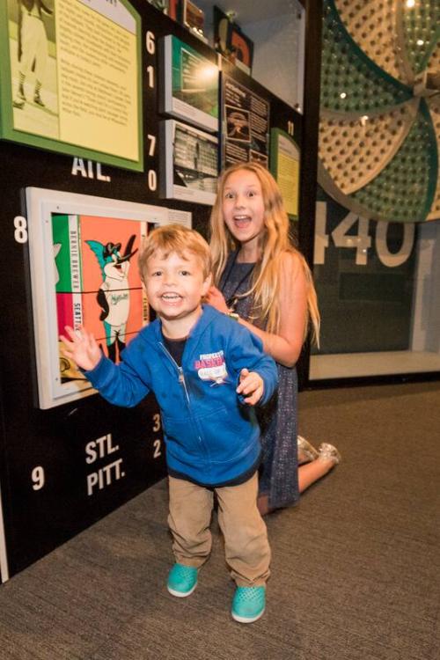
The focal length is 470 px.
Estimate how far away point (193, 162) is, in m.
1.967
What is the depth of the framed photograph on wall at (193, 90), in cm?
189.5
